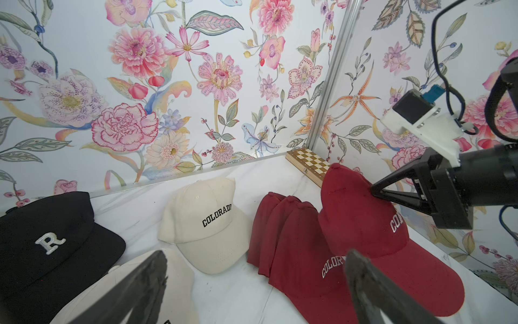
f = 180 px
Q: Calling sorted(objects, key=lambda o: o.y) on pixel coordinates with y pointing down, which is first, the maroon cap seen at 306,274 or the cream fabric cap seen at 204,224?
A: the cream fabric cap
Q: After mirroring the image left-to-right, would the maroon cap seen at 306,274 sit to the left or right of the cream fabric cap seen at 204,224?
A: left
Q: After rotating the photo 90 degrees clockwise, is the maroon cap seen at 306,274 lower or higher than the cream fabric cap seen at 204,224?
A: lower
